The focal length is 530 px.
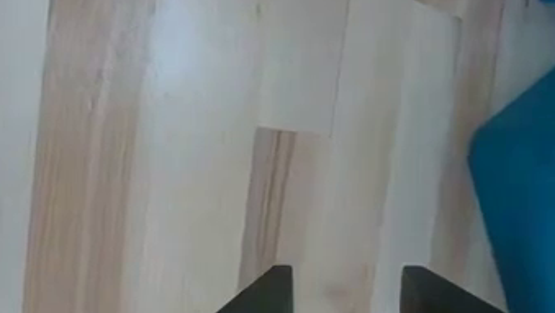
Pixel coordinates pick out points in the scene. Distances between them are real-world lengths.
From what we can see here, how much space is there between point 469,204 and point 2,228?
262mm

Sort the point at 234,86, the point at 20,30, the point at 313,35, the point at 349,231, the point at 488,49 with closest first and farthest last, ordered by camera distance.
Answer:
the point at 20,30
the point at 234,86
the point at 313,35
the point at 349,231
the point at 488,49

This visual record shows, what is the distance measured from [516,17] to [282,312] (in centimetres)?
32.2

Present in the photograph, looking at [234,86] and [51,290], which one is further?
[234,86]

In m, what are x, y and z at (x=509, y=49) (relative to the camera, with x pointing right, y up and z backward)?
(0.150, 0.068, -0.340)

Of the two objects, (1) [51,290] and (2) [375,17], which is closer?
(1) [51,290]

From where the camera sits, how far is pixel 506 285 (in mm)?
351

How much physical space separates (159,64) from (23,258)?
9.0cm

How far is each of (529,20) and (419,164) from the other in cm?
13.4

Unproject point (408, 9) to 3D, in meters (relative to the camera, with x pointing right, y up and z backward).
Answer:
(0.071, 0.079, -0.289)

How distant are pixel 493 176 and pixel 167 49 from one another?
0.671 ft

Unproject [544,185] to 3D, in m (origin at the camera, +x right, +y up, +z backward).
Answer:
(0.145, -0.016, -0.280)

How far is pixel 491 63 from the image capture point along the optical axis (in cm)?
33.2

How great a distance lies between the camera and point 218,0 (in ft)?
0.75

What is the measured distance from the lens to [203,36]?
22.7 centimetres

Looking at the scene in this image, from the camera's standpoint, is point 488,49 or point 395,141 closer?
point 395,141

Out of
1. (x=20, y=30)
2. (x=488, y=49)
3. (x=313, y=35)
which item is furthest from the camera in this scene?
(x=488, y=49)

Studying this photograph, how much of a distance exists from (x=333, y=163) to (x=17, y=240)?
0.482ft

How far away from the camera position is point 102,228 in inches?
8.27

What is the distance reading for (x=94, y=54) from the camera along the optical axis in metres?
0.20

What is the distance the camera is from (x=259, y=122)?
245mm

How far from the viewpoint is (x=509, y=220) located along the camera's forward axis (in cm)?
31.6

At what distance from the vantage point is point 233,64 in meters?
0.23
